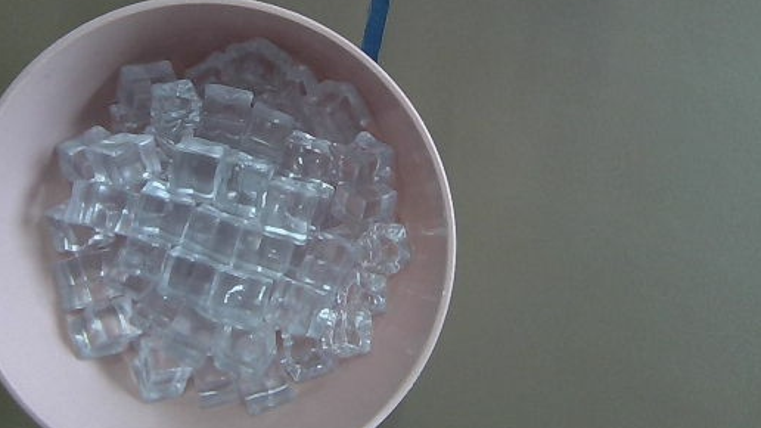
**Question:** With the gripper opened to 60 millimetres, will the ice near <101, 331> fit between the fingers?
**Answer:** Yes.

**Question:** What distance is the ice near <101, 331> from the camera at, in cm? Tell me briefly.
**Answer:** The ice near <101, 331> appears at a camera distance of 32.4 centimetres.

